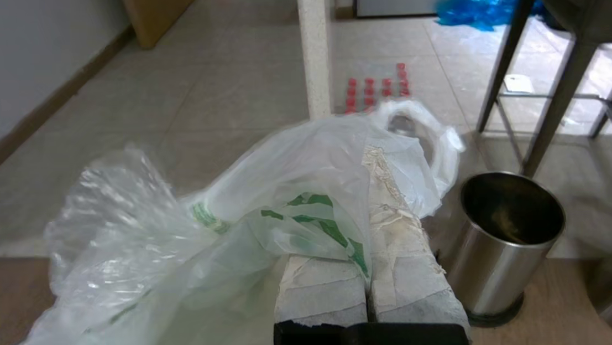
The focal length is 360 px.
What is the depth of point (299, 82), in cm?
170.8
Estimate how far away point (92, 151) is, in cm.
140.8
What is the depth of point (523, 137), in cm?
133.1
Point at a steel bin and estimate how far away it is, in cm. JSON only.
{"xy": [493, 261], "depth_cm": 68.1}
